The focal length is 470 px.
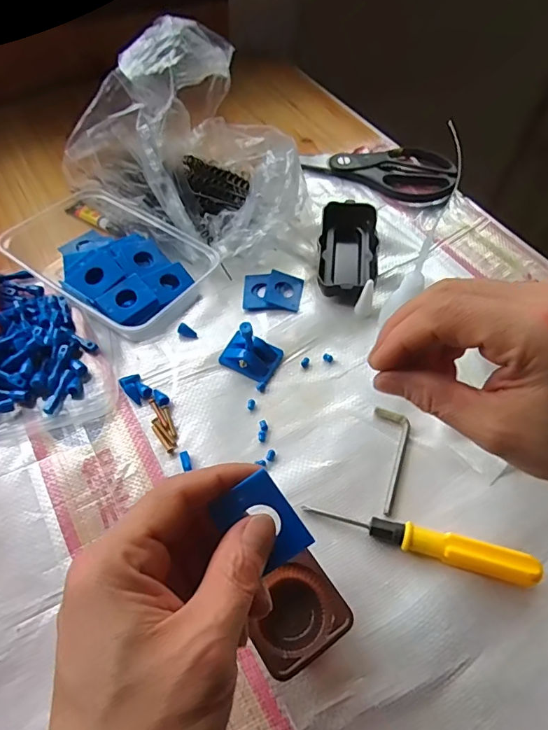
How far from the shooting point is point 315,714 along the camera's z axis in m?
0.246

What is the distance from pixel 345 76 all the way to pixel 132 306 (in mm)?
1487

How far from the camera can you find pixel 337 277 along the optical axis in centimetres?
48.6

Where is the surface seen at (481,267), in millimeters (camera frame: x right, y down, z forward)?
(196, -92, 447)

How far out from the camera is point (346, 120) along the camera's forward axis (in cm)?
59.5

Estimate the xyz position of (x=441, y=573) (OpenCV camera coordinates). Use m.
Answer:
(0.104, 0.130, 0.286)

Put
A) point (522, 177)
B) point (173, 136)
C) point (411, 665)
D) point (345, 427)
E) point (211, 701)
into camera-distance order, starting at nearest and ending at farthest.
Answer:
point (211, 701) < point (411, 665) < point (345, 427) < point (173, 136) < point (522, 177)

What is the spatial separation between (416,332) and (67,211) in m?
0.432

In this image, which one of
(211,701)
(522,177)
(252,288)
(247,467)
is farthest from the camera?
(522,177)

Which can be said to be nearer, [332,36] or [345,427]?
[345,427]

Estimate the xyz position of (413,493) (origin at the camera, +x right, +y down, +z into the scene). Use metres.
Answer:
(0.097, 0.089, 0.320)

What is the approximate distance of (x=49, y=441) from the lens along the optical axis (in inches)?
13.59

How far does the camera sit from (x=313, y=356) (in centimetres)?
38.8

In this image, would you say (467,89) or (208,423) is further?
(467,89)

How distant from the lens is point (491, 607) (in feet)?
0.906

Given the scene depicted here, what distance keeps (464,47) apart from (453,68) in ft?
0.199

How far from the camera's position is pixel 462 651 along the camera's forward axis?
26.3 cm

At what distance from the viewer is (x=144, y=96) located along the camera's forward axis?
414 mm

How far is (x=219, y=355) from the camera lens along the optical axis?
0.383 meters

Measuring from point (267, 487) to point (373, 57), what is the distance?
1635mm

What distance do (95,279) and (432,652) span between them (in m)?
0.369

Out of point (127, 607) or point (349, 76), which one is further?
point (349, 76)

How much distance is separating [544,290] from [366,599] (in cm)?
20.2
